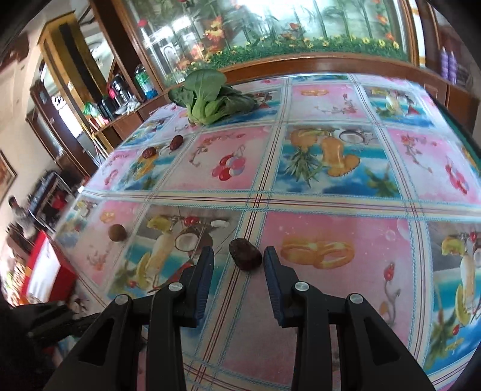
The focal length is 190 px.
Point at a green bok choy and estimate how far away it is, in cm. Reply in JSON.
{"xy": [210, 96], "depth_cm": 26.6}
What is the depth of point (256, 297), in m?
0.112
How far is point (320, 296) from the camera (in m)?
0.068
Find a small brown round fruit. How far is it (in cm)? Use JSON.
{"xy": [117, 232], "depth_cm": 18.1}
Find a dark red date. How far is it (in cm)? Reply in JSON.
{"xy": [245, 258], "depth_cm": 12.0}
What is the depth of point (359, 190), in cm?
13.6
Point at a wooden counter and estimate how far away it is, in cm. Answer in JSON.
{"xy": [331, 66], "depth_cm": 71.7}
